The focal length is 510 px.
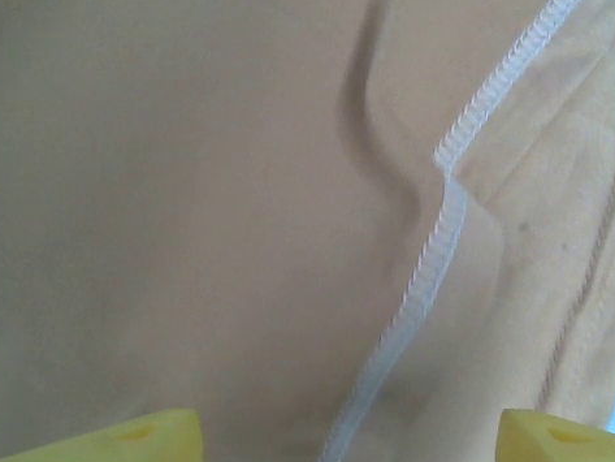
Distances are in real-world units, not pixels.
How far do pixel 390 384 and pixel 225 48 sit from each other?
9.8 centimetres

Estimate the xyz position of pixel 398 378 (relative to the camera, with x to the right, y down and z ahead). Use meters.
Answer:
(0.024, 0.038, 0.129)

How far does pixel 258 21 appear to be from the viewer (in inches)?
5.39

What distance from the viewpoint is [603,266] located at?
0.410 feet

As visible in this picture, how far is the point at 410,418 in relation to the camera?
0.422ft

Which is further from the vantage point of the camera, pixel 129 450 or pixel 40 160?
pixel 40 160

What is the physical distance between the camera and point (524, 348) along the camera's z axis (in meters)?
0.126

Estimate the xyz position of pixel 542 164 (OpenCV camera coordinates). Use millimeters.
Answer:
(60, -17, 128)

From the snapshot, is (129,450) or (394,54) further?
(394,54)

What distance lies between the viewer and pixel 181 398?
135 mm

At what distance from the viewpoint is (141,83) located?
14.0 centimetres

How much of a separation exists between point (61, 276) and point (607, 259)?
0.469 feet

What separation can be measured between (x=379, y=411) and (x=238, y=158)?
75mm

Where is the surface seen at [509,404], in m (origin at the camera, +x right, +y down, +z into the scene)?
(0.052, 0.044, 0.126)

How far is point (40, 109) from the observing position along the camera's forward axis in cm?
14.2

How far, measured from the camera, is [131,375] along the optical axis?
0.136 meters

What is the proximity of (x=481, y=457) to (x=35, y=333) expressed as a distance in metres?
0.122

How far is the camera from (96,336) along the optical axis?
138 millimetres

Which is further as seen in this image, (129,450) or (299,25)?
(299,25)

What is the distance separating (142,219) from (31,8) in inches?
2.57

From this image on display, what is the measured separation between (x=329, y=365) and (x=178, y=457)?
0.055 metres
